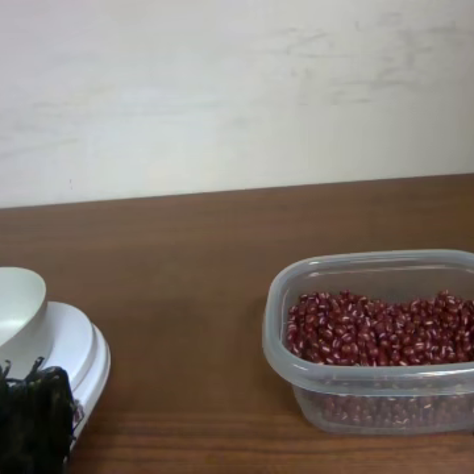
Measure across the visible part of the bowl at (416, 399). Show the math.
Real span ≈ 12.1 cm
Edge pixels: (406, 252), (406, 433)
Span in pixels = 433 - 252 = 181 px
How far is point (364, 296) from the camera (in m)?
0.312
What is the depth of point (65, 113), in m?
0.586
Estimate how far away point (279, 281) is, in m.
0.295
